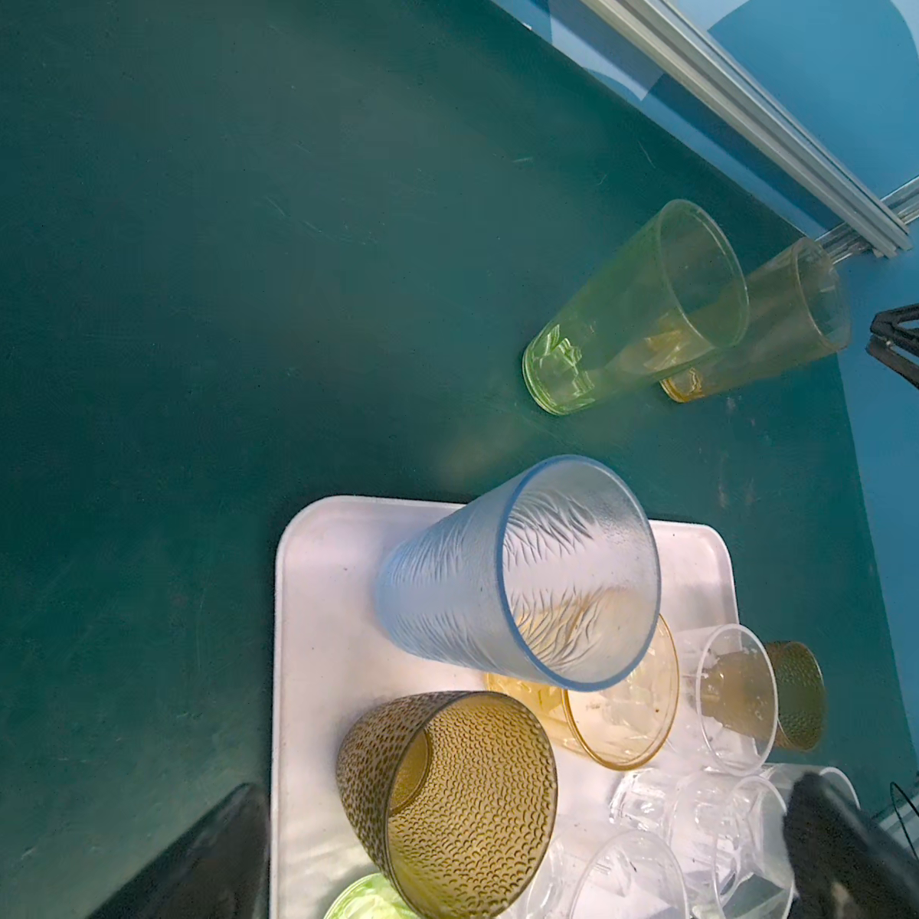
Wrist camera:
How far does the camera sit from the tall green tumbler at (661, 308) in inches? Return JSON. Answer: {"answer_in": 10.8}
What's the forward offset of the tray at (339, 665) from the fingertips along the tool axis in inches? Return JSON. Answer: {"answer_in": 5.7}
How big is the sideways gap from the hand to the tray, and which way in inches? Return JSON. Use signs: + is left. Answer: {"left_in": 3.7}
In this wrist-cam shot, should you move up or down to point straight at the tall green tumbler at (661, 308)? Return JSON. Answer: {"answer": "up"}
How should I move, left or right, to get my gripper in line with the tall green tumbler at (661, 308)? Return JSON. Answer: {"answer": "right"}
